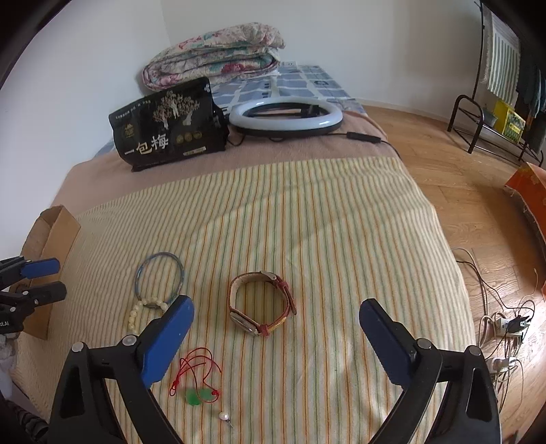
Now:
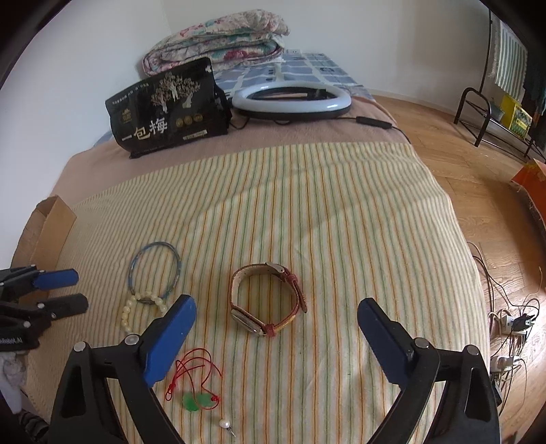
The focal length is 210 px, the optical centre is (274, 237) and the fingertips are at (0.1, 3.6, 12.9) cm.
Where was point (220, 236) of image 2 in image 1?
[219, 247]
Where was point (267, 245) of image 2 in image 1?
[262, 255]
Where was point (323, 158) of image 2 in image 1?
[313, 175]
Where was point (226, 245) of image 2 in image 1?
[224, 255]
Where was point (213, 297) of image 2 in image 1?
[214, 302]
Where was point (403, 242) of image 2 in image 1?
[386, 251]
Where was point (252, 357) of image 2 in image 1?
[249, 354]
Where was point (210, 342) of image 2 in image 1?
[211, 341]
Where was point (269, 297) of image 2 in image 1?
[263, 301]
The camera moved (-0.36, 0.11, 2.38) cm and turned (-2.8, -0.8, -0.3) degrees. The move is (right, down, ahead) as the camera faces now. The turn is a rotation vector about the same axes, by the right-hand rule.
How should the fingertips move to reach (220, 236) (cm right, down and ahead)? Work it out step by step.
Match in image 1: (219, 247)
Lens distortion: small
Without the rotation = (219, 247) rotated by (2.8, 0.8, 0.3) degrees = (222, 236)
Shift in x = 222 − 220 = 2 px, too small to triangulate
Depth ≈ 20.8 cm
Right of the camera = (x − centre x) × depth ÷ focal length = (220 − 274) × 20.8 ÷ 210 = -5.3 cm
Down from the camera = (y − centre y) × depth ÷ focal length = (236 − 237) × 20.8 ÷ 210 = -0.1 cm
From the fingertips = (right, down, depth) − fingertips = (-5.3, -0.1, 20.8) − (0.1, 3.6, 12.9) = (-5.4, -3.7, 7.9) cm
Between the fingers? no
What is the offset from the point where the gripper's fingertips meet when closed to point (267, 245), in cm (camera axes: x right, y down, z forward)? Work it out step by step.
Match in image 1: (262, 255)
Lens distortion: small
Without the rotation = (262, 255) rotated by (2.8, 0.8, 0.3) degrees = (265, 245)
Shift in x = 265 − 267 = -2 px, too small to triangulate
Depth ≈ 19.7 cm
Right of the camera = (x − centre x) × depth ÷ focal length = (267 − 274) × 19.7 ÷ 210 = -0.7 cm
Down from the camera = (y − centre y) × depth ÷ focal length = (245 − 237) × 19.7 ÷ 210 = 0.8 cm
From the fingertips = (right, down, depth) − fingertips = (-0.7, 0.8, 19.7) − (0.1, 3.6, 12.9) = (-0.8, -2.8, 6.8) cm
Between the fingers? no
